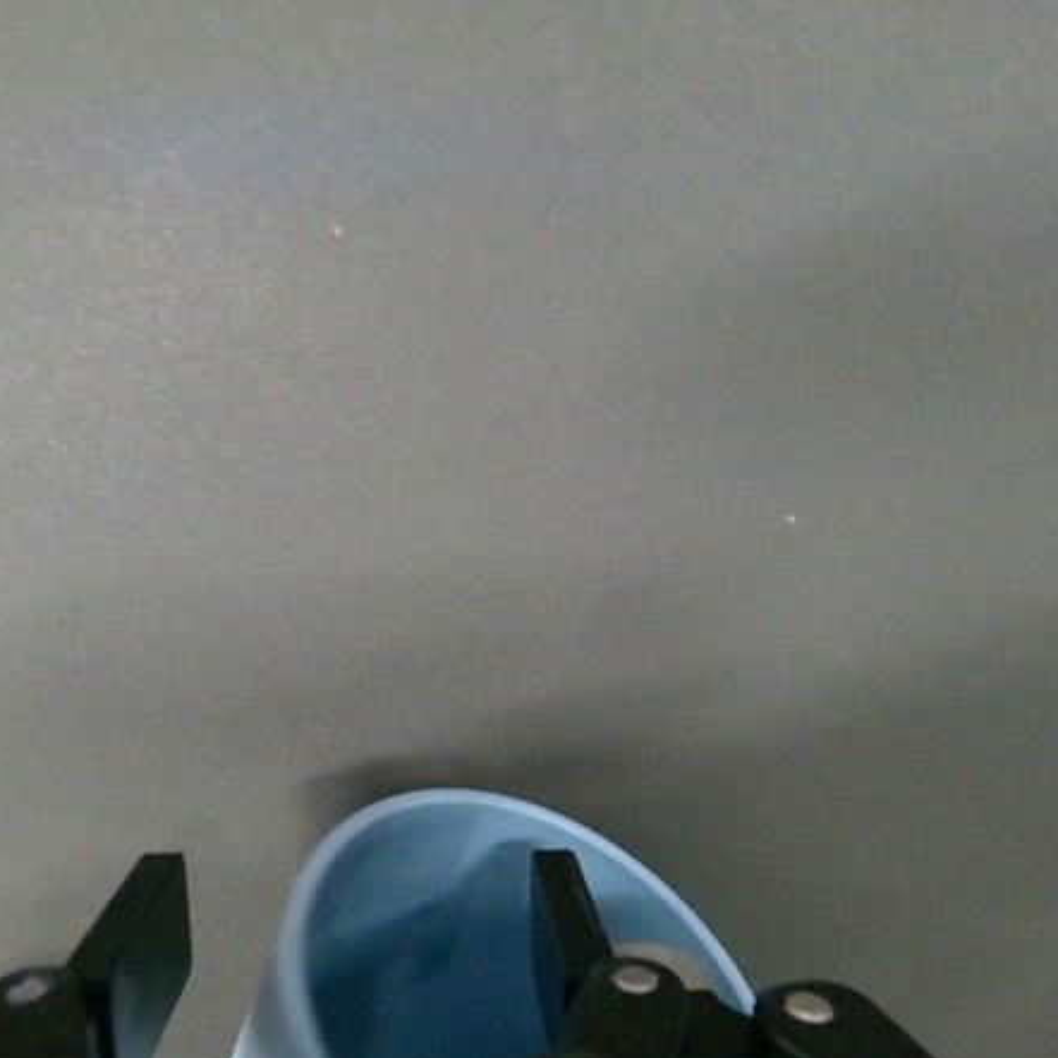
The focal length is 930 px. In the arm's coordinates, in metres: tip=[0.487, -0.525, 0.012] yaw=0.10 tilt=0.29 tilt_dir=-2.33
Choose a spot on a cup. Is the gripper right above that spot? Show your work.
Cup: at (436, 982)
Going straight down, the gripper lands at: (360, 935)
Gap right in the picture: about 0.012 m
Gap up in the picture: about -0.015 m
Picture right, in the arm's axes = (cos(yaw), sin(yaw)) = (cos(0.10), sin(0.10)) = (0.995, 0.100)
Picture up, in the arm's axes = (-sin(yaw), cos(yaw)) = (-0.100, 0.995)
Move = gap right * picture right + gap up * picture up = 0.012 * (0.995, 0.100) + (-0.015) * (-0.100, 0.995) = (0.013, -0.014) m
New position = tip + move = (0.487, -0.525) + (0.013, -0.014) = (0.500, -0.539) m
Distance to move = sqrt(0.013^2 + (-0.014)^2) = 0.019 m
Lined up (within 0.02 m)? 0.019 < 0.02, so yes
